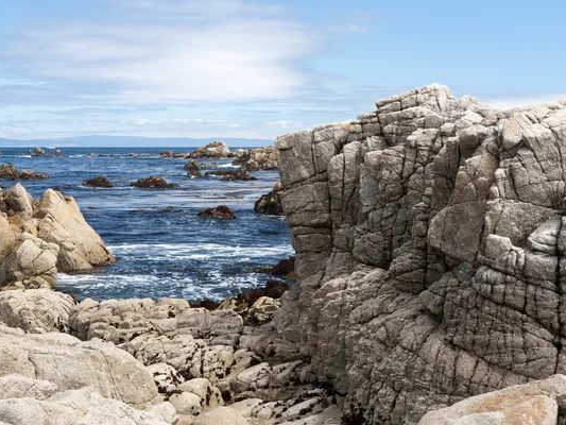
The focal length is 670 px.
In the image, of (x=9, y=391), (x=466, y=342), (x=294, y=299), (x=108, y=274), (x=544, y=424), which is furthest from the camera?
(x=108, y=274)

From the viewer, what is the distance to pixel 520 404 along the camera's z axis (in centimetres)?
1084

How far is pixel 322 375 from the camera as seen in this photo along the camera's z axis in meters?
22.1

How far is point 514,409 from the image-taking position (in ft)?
35.0

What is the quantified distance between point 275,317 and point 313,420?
7.00m

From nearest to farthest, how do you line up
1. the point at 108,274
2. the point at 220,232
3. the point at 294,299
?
the point at 294,299 → the point at 108,274 → the point at 220,232

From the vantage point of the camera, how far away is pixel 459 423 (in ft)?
34.2

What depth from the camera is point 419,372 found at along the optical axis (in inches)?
692

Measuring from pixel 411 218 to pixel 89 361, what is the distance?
10500mm

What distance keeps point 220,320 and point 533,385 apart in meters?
17.6

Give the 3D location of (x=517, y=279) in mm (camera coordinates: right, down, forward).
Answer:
(5538, 1592, 16007)

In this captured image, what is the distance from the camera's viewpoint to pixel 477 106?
72.5ft

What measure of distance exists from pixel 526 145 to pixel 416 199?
4521 mm

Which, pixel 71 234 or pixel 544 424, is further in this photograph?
pixel 71 234

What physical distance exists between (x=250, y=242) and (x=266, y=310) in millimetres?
25650

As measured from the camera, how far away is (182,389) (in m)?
21.8

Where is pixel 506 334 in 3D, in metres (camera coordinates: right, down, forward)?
(5.38, 2.93, 16.35)

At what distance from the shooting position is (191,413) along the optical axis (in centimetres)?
2091

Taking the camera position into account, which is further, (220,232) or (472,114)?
(220,232)

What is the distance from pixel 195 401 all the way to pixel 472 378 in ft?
29.2

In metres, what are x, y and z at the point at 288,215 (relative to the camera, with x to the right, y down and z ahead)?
(0.20, 0.10, 25.29)

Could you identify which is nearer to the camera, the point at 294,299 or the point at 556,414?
the point at 556,414

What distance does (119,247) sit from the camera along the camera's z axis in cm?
5306
